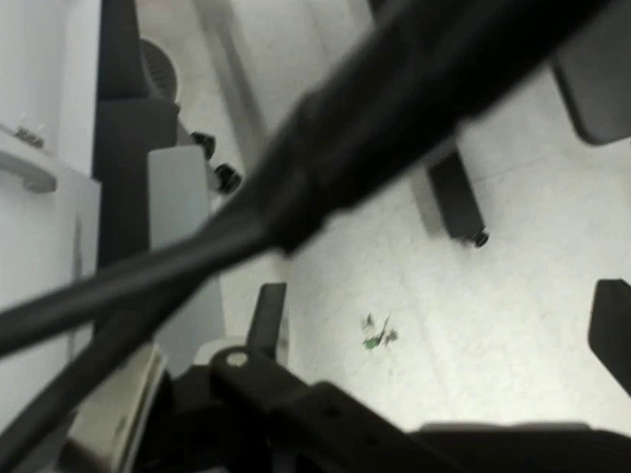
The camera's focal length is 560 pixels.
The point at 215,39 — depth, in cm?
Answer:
125.4 cm
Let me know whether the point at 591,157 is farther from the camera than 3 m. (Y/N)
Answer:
N
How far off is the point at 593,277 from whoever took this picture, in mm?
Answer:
1168 mm
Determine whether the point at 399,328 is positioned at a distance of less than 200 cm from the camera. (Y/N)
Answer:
Y
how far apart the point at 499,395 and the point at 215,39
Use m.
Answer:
0.985 m
